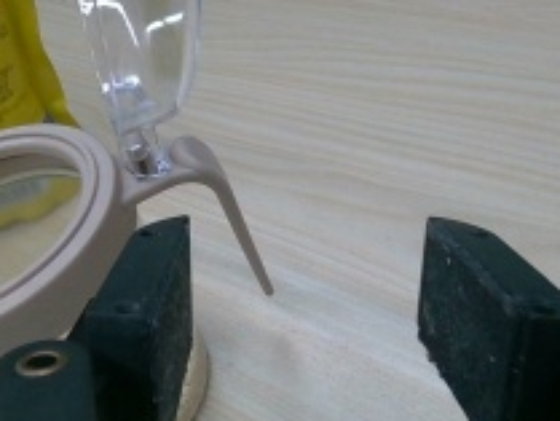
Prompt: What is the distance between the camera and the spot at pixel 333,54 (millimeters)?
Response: approx. 353 mm

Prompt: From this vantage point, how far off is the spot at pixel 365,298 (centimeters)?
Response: approx. 22.4 cm

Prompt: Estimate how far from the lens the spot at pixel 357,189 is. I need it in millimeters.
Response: approx. 268 mm

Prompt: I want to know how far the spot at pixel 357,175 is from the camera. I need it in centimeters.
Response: approx. 27.4 cm

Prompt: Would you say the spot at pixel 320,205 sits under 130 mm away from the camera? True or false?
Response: false

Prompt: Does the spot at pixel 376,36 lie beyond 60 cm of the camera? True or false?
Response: false

